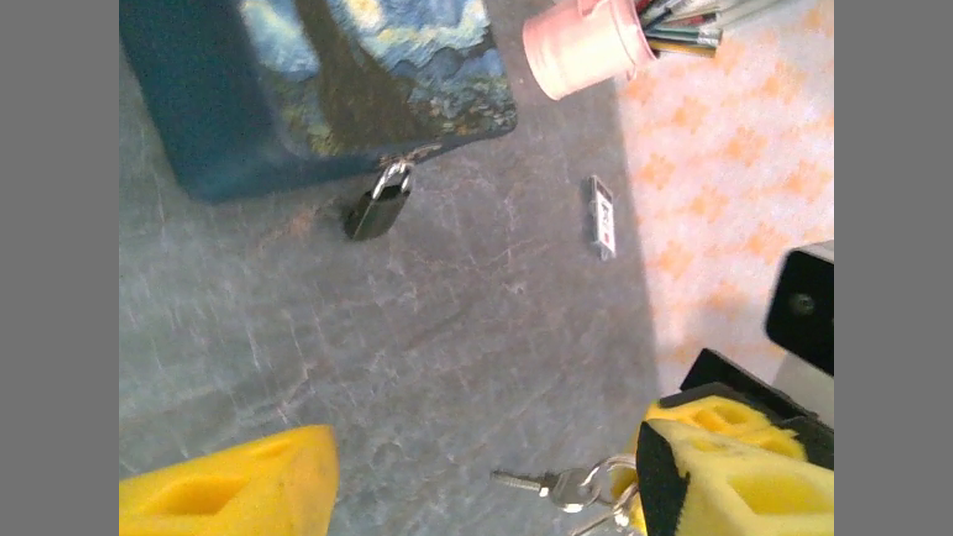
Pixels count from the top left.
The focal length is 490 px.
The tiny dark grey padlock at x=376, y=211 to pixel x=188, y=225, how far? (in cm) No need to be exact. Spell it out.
nine centimetres

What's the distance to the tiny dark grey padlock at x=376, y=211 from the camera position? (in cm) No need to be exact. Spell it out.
twenty-six centimetres

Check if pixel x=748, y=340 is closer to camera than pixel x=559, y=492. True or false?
false

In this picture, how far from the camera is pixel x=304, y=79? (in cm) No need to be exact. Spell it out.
seventeen centimetres

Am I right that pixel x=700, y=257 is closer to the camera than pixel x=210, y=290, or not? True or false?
false

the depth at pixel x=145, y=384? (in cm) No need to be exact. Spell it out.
eighteen centimetres

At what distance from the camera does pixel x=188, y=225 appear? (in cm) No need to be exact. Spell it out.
twenty centimetres

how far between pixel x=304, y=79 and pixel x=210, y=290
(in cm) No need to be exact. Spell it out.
ten centimetres

